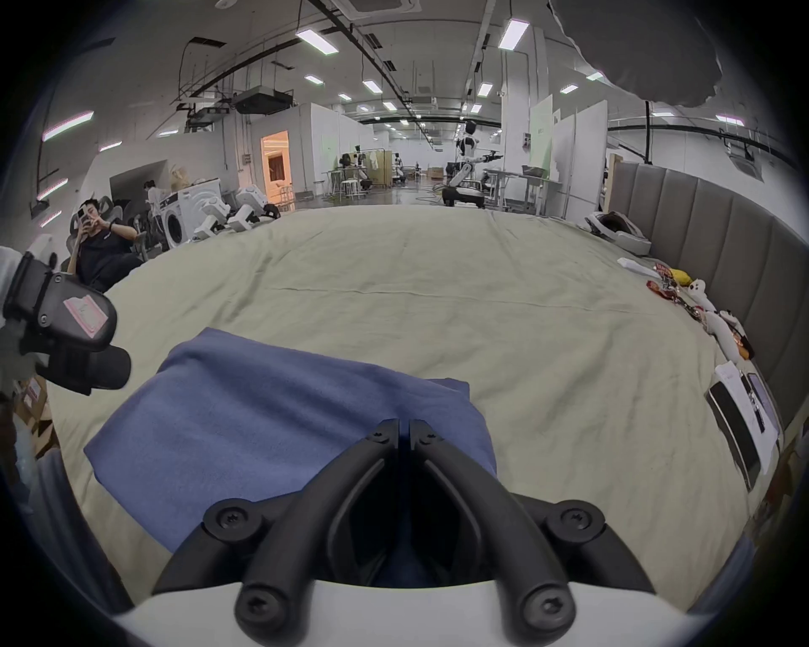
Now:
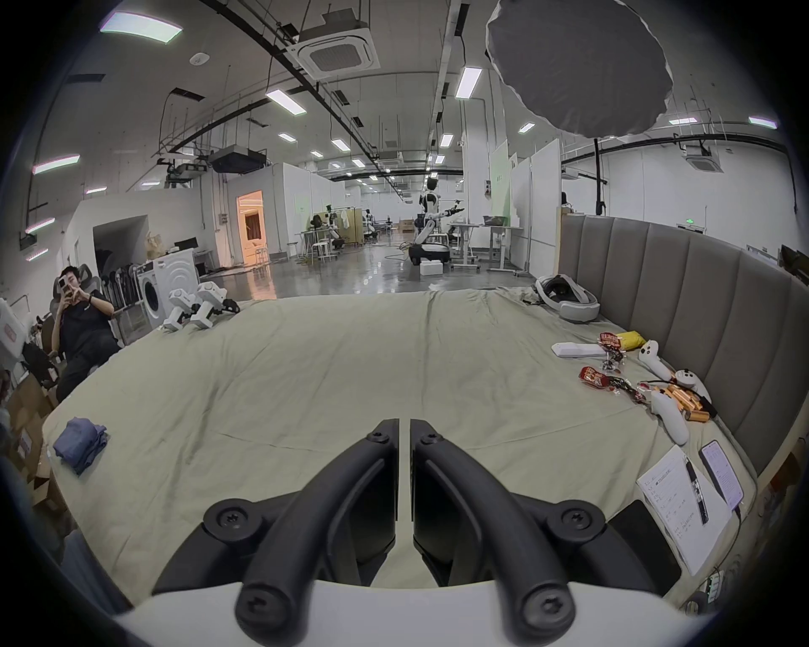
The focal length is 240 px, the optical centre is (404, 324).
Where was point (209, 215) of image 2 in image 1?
[231, 156]
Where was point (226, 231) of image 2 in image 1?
[250, 171]
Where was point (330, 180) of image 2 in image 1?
[359, 123]
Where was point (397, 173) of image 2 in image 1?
[429, 119]
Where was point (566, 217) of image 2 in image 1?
[619, 165]
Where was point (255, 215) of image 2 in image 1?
[279, 157]
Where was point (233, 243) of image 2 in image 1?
[256, 182]
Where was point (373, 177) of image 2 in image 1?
[404, 122]
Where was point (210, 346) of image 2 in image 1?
[253, 238]
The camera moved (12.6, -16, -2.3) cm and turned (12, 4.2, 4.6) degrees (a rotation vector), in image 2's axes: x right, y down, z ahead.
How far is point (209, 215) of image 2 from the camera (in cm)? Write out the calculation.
Match in image 1: (231, 156)
Lens distortion: too large to triangulate
Depth by eye ≈ 513.3 cm
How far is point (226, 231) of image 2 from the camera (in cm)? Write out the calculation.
Match in image 1: (250, 171)
Lens distortion: too large to triangulate
Depth by eye ≈ 580.4 cm
